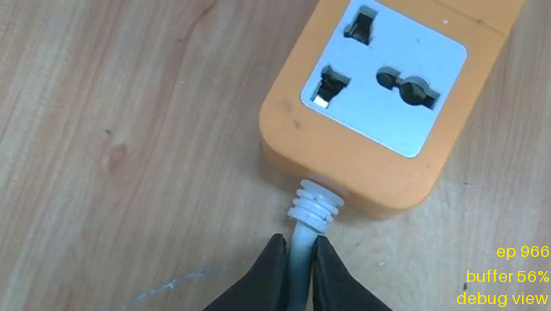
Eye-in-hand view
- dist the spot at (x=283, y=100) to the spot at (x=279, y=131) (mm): 8
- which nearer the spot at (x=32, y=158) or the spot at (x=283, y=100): spot at (x=283, y=100)
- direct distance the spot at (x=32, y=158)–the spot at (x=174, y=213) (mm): 47
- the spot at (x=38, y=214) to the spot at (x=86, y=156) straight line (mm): 23
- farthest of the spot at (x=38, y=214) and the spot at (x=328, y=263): spot at (x=38, y=214)
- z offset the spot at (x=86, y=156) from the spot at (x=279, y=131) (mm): 30
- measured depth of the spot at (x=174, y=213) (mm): 155
